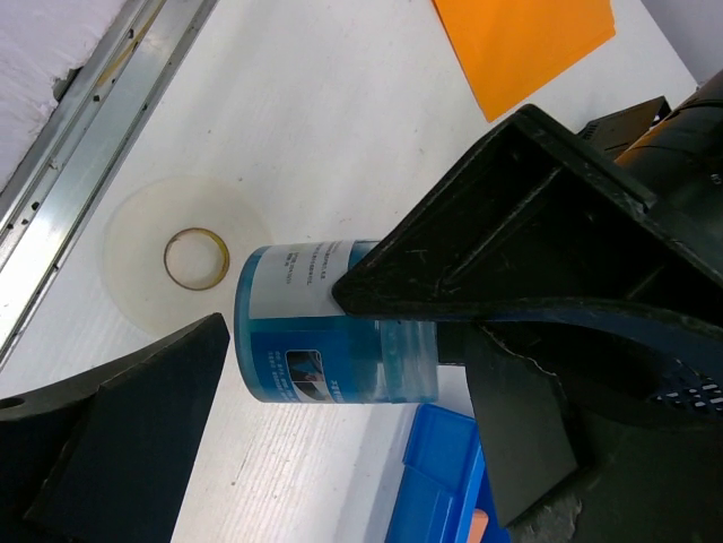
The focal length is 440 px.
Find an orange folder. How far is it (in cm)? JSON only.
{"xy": [513, 45], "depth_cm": 48.5}
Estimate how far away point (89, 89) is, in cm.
27.8
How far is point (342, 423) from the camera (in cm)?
35.3
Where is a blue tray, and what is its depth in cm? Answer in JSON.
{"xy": [443, 487], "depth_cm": 33.2}
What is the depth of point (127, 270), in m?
0.28
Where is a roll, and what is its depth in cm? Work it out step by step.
Location: (182, 238)
Edges: (142, 328), (216, 180)
Size in pixels = √((216 - 142)² + (328 - 180)²) = 165 px
Physical size ≈ 11.1 cm
Distance = focal length · physical size / size in pixels = 440 · 11.1 / 165 = 29.6 cm
